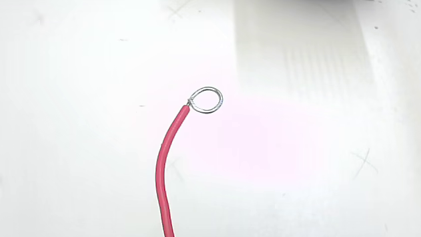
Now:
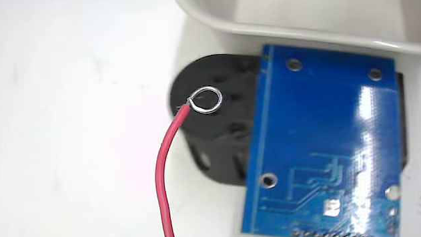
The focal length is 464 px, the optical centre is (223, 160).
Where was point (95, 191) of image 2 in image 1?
[88, 13]
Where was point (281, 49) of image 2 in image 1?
out of view
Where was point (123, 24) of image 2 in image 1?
out of view
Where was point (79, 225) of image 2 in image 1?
[71, 43]
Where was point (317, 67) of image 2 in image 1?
out of view
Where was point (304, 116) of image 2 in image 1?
out of view
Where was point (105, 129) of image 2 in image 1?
out of view
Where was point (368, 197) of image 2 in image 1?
out of view
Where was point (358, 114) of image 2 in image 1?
out of view
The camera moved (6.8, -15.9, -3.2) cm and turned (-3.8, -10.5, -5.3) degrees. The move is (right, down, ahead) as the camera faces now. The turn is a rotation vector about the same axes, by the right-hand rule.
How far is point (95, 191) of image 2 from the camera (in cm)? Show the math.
Match in image 1: (88, 13)
Lens distortion: too large to triangulate
Depth ~ 34.5 cm
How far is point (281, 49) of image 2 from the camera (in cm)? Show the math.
Match in image 1: out of view, so can't triangulate
Depth ~ 26.5 cm
